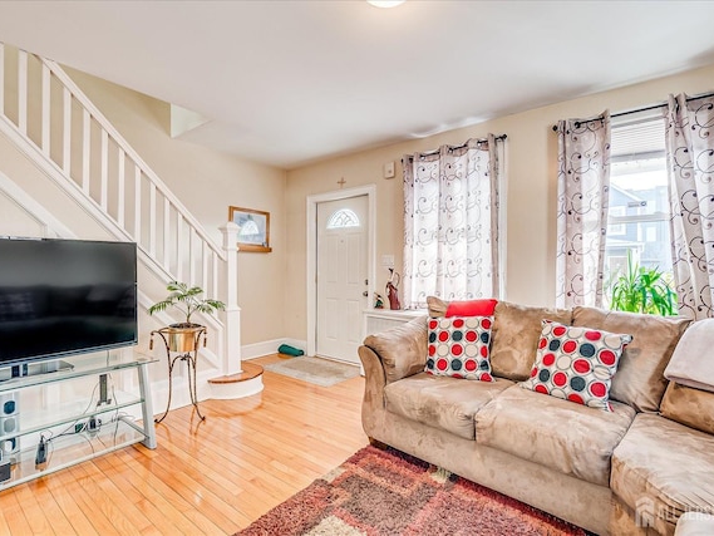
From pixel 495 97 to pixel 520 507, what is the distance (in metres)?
2.77

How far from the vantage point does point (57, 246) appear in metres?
2.18

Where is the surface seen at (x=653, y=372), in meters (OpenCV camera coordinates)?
(1.58, 0.56, 1.85)

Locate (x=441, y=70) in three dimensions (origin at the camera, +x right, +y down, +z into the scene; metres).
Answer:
(0.58, -1.36, 2.43)

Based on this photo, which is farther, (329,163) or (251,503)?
(329,163)

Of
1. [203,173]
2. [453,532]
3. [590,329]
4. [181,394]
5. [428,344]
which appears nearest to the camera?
[453,532]

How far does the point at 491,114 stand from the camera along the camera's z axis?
10.2ft

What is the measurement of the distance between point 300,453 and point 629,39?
3.22 m

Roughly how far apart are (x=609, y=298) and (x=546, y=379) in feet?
3.71

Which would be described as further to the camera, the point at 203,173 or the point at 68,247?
the point at 203,173

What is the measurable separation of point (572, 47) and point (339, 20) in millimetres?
1435

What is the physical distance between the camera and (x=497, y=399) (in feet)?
6.25

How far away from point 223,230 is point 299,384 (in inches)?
66.2

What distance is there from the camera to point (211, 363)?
10.8 ft

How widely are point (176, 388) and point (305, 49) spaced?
276cm

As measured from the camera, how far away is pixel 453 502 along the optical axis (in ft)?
5.80

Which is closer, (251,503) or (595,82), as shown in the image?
(251,503)

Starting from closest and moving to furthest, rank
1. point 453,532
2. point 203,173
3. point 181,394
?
1. point 453,532
2. point 181,394
3. point 203,173

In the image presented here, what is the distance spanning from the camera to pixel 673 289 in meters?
2.37

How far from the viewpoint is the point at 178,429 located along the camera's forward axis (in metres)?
2.60

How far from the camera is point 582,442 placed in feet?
4.92

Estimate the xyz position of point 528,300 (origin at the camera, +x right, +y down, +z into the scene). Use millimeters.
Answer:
(1460, 277, 2962)

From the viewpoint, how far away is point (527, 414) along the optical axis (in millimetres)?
1707
